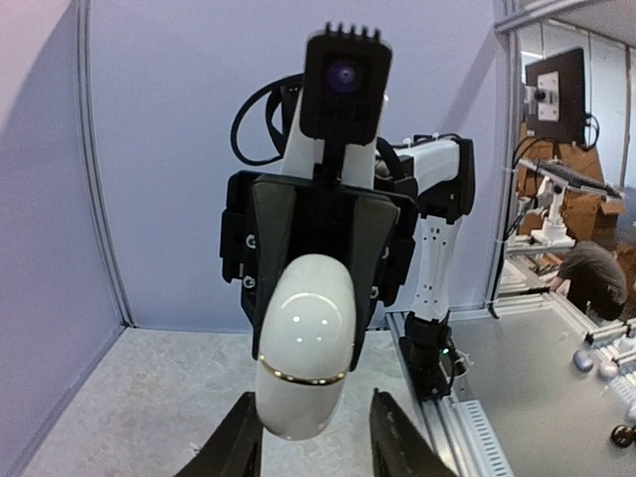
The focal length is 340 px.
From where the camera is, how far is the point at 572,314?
0.754 metres

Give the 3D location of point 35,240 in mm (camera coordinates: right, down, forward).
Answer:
(-576, 15, 532)

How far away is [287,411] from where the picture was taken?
0.229 feet

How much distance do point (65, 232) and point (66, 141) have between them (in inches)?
8.37

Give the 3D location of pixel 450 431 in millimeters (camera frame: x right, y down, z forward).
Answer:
(234, 342, 485)

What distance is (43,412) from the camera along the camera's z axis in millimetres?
470

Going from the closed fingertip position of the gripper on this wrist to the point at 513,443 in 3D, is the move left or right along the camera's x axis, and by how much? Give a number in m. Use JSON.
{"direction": "right", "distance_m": 0.337}

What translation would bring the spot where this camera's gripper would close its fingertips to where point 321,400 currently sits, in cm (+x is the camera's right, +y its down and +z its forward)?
(0.1, -1.6, -2.3)

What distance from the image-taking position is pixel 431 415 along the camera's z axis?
20.77 inches

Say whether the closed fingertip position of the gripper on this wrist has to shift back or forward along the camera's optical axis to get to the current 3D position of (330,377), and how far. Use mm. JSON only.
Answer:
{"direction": "back", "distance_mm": 24}

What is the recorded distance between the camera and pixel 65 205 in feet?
2.080

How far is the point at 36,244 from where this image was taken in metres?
0.533

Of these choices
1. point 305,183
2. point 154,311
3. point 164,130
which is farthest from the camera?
point 154,311

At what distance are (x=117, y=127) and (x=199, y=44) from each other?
0.929 ft

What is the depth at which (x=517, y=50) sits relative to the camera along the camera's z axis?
2.034 feet

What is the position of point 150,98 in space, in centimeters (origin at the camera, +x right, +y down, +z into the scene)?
(-38.4, -31.4, 68.2)

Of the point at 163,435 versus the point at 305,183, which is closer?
the point at 305,183

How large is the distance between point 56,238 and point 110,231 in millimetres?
195

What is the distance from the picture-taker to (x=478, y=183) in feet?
2.435

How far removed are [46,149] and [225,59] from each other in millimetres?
446

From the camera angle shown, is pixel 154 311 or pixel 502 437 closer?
pixel 502 437

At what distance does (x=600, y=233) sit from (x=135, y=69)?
4737 mm

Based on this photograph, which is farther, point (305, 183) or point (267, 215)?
point (305, 183)

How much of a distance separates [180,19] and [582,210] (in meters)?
4.101

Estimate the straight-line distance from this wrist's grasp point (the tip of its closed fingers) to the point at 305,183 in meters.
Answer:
0.106

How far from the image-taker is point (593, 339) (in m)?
0.615

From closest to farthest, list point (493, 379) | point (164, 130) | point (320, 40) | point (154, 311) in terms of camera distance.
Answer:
point (320, 40) → point (493, 379) → point (164, 130) → point (154, 311)
